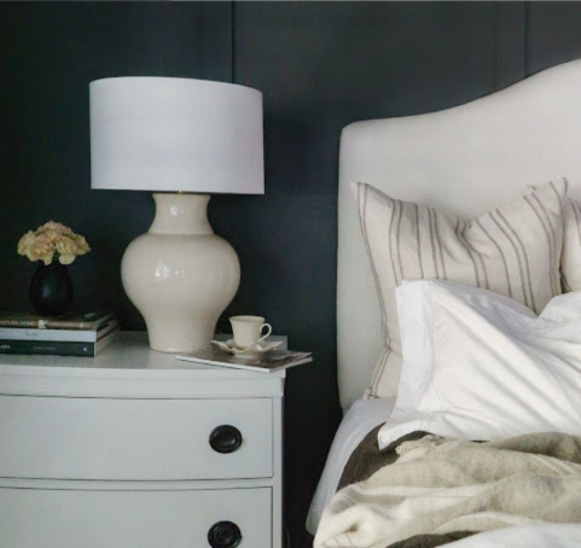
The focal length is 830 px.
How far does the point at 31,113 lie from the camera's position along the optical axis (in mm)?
2266

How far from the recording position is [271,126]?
7.43 ft

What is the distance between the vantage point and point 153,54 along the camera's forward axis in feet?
7.41

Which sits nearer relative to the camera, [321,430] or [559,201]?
[559,201]

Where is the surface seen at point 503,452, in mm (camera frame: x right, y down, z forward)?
(307, 257, 1195)

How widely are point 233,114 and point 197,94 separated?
0.31 feet

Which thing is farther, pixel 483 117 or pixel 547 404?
pixel 483 117

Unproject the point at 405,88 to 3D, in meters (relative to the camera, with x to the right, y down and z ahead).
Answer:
(0.31, -0.50, 2.25)

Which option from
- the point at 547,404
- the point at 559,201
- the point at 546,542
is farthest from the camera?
the point at 559,201

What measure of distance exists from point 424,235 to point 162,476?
2.53ft

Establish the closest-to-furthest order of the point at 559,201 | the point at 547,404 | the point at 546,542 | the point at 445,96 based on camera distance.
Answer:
the point at 546,542, the point at 547,404, the point at 559,201, the point at 445,96

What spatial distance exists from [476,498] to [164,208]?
116cm

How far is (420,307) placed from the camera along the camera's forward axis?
1.67 metres

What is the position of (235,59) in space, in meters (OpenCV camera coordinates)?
(-0.15, -0.58, 2.26)

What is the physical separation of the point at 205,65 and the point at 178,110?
0.50 meters

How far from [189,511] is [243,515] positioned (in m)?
0.12

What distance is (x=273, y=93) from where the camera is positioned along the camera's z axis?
2.26 meters

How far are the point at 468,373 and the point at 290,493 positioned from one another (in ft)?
3.13

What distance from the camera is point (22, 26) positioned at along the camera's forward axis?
226 centimetres

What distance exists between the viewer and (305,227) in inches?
89.4

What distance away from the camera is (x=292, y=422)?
2.29 m

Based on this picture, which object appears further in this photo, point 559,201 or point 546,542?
point 559,201

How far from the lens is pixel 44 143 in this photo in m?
2.27
